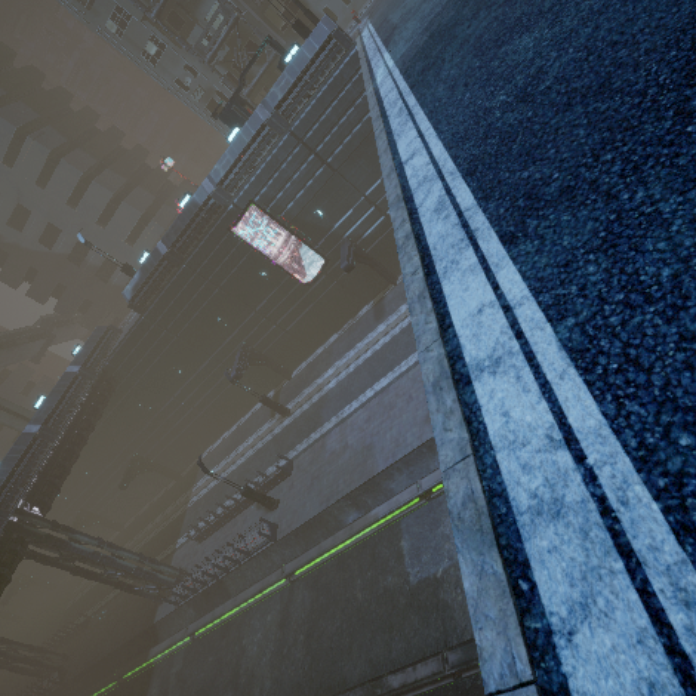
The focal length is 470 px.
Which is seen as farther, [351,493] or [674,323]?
[351,493]

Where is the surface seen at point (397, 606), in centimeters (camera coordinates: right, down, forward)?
(202, 1051, 2020)

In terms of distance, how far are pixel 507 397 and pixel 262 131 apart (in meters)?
28.4

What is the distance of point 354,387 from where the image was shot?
30.1 meters

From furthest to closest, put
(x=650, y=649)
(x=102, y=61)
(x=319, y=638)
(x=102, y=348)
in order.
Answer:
(x=102, y=61), (x=102, y=348), (x=319, y=638), (x=650, y=649)

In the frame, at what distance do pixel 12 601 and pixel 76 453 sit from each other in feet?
156

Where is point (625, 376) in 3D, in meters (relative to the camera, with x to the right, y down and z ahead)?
(1.54, 0.15, 2.65)

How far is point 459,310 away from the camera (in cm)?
422

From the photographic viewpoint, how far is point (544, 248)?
3.74 meters

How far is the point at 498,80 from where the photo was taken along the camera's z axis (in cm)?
629

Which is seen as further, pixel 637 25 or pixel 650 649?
pixel 637 25

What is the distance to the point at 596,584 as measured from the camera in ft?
7.40

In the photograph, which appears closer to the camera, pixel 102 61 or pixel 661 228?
pixel 661 228

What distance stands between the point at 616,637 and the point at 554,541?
481 mm

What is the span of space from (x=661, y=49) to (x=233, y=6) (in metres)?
37.9

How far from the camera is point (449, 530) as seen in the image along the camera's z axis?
20.1 metres

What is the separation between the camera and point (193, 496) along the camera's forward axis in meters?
41.7

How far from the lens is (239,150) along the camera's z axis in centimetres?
2828

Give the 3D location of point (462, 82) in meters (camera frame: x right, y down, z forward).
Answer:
(1.85, -4.31, 7.40)

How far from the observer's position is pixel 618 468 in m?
2.43

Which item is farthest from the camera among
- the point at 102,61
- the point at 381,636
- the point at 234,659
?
the point at 102,61

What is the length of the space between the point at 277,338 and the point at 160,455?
18.7 metres

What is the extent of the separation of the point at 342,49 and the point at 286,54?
11.7 ft
